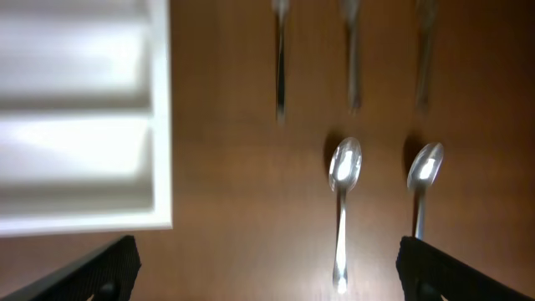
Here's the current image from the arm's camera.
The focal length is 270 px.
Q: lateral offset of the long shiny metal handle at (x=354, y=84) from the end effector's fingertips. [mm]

right 118

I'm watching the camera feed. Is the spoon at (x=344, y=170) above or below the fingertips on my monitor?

above

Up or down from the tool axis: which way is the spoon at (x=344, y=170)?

down

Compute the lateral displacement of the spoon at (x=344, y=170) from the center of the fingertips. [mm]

right 100

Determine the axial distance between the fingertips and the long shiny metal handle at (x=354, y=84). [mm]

298

